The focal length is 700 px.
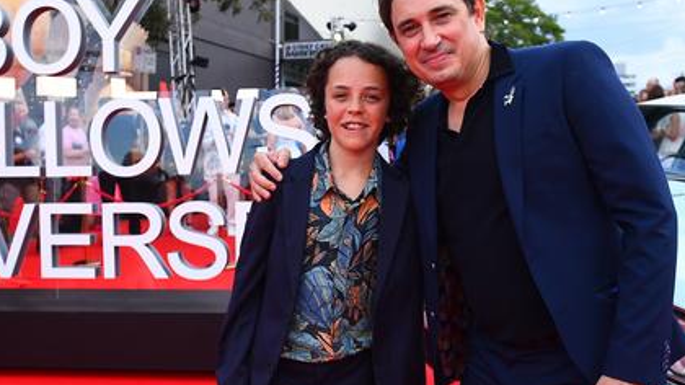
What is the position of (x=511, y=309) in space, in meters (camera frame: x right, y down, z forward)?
(0.40, 0.27, 1.71)

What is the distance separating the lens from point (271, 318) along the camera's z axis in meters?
1.92

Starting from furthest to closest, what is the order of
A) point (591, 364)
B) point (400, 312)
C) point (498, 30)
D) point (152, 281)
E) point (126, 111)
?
point (498, 30)
point (152, 281)
point (126, 111)
point (400, 312)
point (591, 364)

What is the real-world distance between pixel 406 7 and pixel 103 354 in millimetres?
3441

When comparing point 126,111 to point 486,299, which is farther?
point 126,111

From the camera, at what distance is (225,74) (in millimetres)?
26609

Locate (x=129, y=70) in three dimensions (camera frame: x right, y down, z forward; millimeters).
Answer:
(-1946, -1110, 6218)

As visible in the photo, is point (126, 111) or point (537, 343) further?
point (126, 111)

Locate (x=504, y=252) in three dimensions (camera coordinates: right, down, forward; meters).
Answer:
(0.38, 0.14, 1.69)

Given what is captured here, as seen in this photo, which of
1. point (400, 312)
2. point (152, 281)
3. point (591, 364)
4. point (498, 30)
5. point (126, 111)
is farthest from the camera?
point (498, 30)

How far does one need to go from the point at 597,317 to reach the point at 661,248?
8.4 inches

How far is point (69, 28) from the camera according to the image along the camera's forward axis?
15.6 ft

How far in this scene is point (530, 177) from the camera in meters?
1.63

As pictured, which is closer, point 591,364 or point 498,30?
point 591,364

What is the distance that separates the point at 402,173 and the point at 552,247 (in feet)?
1.56

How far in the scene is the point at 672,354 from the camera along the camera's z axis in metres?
1.69

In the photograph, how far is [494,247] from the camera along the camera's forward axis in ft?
5.57

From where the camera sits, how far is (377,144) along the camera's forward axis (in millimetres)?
1992

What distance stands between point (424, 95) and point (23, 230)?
369cm

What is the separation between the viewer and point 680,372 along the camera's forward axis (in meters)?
2.60

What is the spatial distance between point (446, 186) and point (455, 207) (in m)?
0.06

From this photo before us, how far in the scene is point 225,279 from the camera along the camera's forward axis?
22.4ft

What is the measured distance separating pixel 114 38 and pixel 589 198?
4.03 meters
